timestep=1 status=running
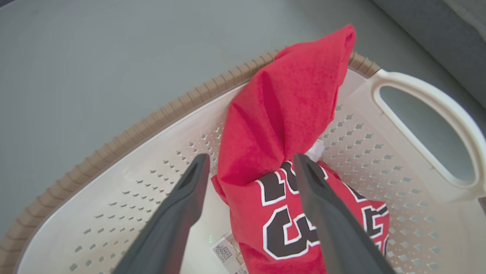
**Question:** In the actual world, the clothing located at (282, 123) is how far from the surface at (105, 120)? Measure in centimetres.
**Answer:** ~27.9 cm

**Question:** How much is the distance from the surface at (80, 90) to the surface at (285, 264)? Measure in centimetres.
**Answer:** ~36.9 cm

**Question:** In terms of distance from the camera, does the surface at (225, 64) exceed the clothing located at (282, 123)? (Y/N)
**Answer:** Y

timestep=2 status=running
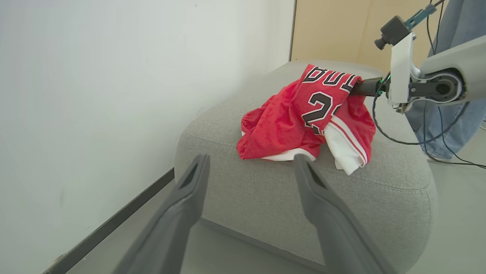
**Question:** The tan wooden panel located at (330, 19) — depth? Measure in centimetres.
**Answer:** ~183.2 cm

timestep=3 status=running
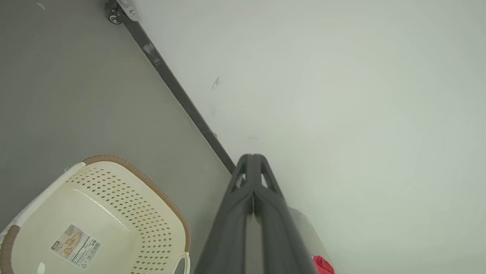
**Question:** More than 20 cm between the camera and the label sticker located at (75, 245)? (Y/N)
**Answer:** Y

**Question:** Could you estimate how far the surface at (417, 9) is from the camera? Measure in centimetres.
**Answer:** ~54.8 cm

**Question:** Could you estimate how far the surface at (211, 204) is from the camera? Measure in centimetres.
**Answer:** ~85.3 cm

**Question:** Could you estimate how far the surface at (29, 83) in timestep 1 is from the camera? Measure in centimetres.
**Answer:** ~32.7 cm

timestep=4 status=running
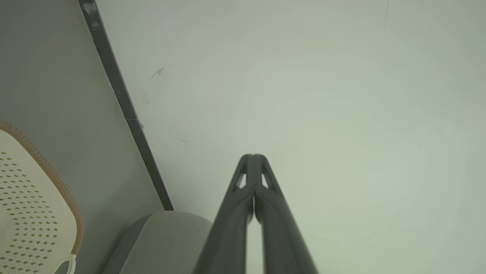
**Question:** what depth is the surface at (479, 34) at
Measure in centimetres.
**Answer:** ~33.4 cm

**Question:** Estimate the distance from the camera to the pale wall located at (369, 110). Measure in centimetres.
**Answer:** ~42.0 cm

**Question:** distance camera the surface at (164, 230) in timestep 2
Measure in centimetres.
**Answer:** ~6.9 cm

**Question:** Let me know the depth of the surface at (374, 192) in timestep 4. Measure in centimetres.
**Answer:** ~49.6 cm

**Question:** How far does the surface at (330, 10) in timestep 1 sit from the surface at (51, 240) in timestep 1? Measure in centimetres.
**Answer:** ~51.6 cm

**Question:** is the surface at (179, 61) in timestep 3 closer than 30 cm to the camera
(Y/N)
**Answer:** N

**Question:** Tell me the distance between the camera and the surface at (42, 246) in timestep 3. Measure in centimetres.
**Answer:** ~37.7 cm

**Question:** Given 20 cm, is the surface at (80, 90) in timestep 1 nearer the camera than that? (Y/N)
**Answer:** N

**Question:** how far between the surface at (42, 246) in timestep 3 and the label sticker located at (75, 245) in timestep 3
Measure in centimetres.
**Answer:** ~5.5 cm

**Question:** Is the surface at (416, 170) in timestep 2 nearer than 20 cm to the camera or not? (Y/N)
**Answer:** N

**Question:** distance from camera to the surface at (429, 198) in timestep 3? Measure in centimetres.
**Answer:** ~88.4 cm

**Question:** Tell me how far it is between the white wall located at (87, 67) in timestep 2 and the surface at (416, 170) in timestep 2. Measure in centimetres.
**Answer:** ~75.1 cm

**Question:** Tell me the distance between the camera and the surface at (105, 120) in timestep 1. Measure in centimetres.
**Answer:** ~31.3 cm

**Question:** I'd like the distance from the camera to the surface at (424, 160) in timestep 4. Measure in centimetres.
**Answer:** ~43.3 cm

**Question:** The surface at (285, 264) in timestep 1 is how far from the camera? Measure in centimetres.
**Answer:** ~17.0 cm

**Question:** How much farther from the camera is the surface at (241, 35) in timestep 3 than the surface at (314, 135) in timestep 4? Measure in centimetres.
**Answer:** 21.5 cm

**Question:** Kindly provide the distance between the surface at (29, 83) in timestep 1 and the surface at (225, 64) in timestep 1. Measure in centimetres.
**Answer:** ~30.3 cm

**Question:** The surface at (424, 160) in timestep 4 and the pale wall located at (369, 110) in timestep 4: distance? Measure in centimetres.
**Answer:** ~18.1 cm

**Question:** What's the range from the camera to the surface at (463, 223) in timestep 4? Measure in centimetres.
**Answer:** ~50.4 cm

